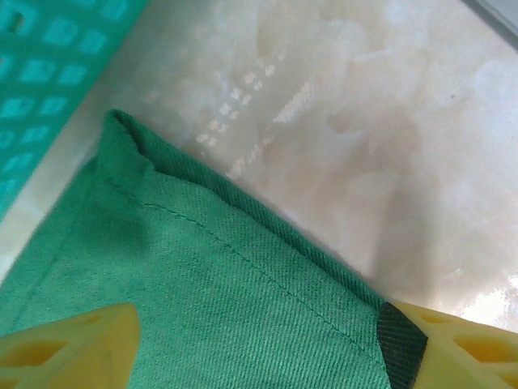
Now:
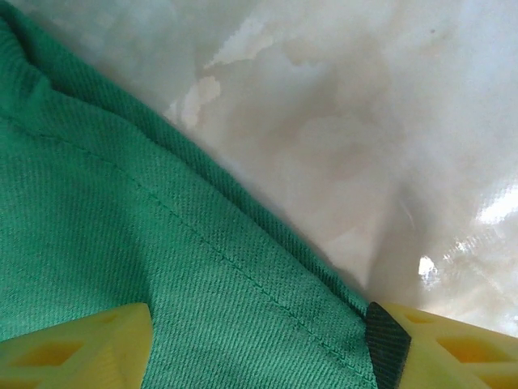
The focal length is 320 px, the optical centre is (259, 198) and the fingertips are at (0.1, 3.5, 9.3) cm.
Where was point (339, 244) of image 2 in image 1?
[391, 279]
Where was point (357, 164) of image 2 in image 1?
[399, 210]
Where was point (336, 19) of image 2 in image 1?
[370, 94]
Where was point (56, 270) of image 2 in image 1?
[149, 310]
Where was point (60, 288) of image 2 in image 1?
[152, 326]
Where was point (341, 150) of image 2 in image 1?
[384, 199]
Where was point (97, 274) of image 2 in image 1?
[182, 313]
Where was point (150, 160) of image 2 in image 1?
[225, 218]
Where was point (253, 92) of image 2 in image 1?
[305, 156]
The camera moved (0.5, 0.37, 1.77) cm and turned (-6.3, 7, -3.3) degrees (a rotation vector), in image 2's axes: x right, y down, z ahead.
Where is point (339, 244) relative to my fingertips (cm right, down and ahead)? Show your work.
Same point in image 1: (391, 279)
Lens distortion: small
With the camera's turn undone = (391, 279) rotated by (6.3, -7, 3.3) degrees = (341, 246)
Parallax in x = 341 - 339 = 2 px, too small to triangulate
Depth by eye ~ 9.1 cm
Right of the camera = (x - centre x) * depth / focal length = (339 - 259) * 9.1 / 320 = 2.3 cm
Down from the camera = (y - centre y) * depth / focal length = (244 - 198) * 9.1 / 320 = 1.3 cm
From the fingertips = (right, down, depth) - fingertips = (2.3, 1.3, 9.1) - (0.1, 3.5, 9.3) = (2.2, -2.2, -0.2) cm
Between the fingers? no
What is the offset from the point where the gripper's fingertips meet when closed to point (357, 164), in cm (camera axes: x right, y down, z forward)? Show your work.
Same point in image 1: (399, 210)
Lens distortion: small
With the camera's turn undone = (399, 210) rotated by (6.3, -7, 3.3) degrees = (355, 182)
Parallax in y = 182 - 164 = 18 px
Pixels from centre = 182 - 198 = -16 px
Depth = (focal length * move down - pixels from centre * move ahead) / parallax = (320 * 0.37 - (-16) * 1.77) / 18 = (118.4 - (-28.32)) / 18 = 146.72 / 18 = 8.2 cm
Right of the camera = (x - centre x) * depth / focal length = (357 - 259) * 8.2 / 320 = 2.5 cm
Down from the camera = (y - centre y) * depth / focal length = (164 - 198) * 8.2 / 320 = -0.9 cm
From the fingertips = (right, down, depth) - fingertips = (2.5, -0.9, 8.2) - (0.1, 3.5, 9.3) = (2.4, -4.4, -1.1) cm
Between the fingers? no
